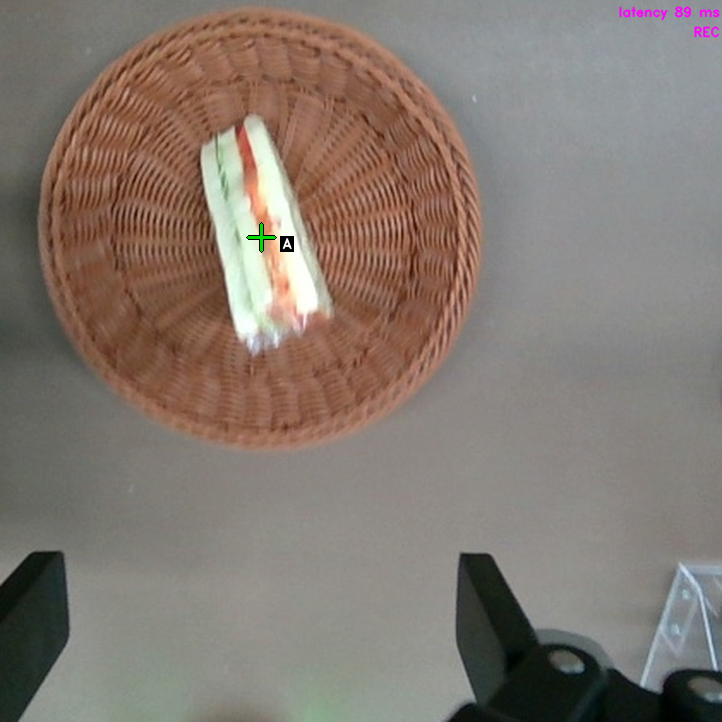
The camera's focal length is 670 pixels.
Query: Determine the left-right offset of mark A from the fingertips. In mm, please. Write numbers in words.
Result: twenty millimetres left
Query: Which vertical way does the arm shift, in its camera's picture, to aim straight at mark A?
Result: up
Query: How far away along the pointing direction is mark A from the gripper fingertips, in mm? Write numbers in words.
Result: two hundred fifty-four millimetres
